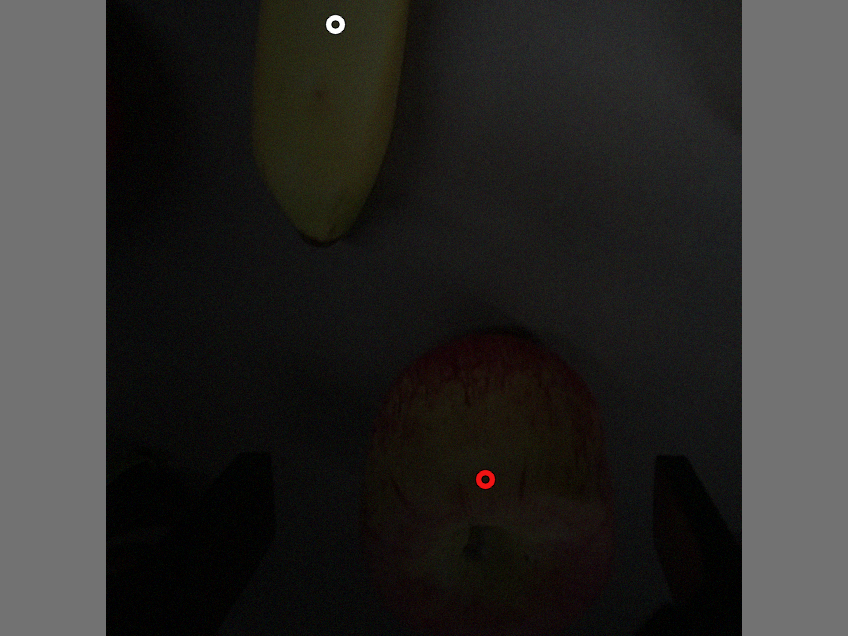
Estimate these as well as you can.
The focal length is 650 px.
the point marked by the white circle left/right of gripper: left
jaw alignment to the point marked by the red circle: 0.6cm right and 1.1cm up
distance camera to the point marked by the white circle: 14.5cm
